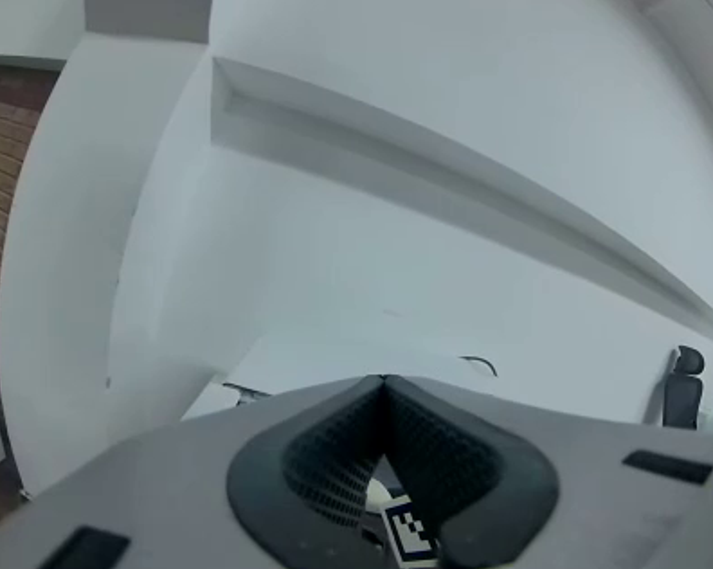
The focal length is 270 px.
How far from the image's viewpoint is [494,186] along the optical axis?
0.677m

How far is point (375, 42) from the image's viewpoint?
448 mm

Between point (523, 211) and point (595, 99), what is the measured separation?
0.444 metres

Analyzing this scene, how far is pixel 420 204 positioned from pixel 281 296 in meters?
0.431

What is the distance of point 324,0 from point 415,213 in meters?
0.572

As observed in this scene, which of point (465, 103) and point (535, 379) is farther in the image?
point (535, 379)

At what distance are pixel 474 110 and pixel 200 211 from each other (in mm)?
700

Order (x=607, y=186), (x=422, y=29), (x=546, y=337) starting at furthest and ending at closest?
(x=546, y=337) → (x=607, y=186) → (x=422, y=29)

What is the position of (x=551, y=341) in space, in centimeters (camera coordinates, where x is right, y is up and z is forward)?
(65.9, -21.3, 79.6)

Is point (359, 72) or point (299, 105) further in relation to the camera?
point (299, 105)

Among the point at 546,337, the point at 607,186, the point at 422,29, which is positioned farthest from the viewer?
the point at 546,337

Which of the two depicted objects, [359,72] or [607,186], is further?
[607,186]

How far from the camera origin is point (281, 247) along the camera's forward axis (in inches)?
26.00

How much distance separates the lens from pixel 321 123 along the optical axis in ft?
2.067

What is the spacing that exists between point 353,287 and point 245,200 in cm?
34.7

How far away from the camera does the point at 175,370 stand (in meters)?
0.658

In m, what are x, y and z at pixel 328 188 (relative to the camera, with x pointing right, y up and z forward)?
(-0.073, 0.241, 0.655)

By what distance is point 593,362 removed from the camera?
2.764 feet

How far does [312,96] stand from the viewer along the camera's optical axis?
1.675 feet

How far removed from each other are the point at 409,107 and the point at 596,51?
837 millimetres

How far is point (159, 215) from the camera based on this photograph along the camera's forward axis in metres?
0.506

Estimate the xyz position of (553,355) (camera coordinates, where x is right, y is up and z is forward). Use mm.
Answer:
(675, -269, 804)

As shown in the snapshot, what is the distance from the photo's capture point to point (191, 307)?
2.126 feet
